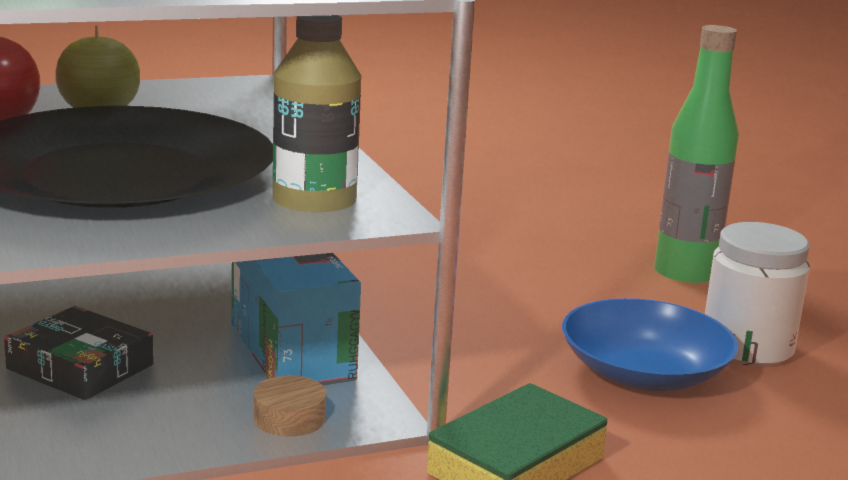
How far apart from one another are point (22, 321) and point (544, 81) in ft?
3.327

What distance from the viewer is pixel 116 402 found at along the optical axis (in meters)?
0.927

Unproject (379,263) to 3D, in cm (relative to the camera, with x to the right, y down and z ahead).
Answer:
(-4.1, 2.2, 121.2)

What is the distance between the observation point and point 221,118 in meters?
0.998

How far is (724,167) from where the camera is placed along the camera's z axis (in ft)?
3.850

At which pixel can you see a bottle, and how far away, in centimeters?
(316, 120), 85.0 centimeters

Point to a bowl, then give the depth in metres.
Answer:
(649,343), 1.070 metres

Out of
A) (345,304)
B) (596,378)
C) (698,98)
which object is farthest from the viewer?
(698,98)

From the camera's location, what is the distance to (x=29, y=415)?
90.4cm

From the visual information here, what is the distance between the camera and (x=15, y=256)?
0.776 m

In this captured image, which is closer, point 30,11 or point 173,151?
point 30,11

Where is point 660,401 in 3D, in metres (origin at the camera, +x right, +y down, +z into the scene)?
(0.179, 0.122, 0.990)

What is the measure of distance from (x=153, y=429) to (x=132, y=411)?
30mm

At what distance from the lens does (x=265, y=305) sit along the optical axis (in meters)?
0.959

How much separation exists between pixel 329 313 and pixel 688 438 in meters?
0.273

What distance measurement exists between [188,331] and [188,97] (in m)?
0.209

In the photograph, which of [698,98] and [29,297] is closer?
[29,297]

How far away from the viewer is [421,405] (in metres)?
0.964

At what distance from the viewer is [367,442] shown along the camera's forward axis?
895 mm
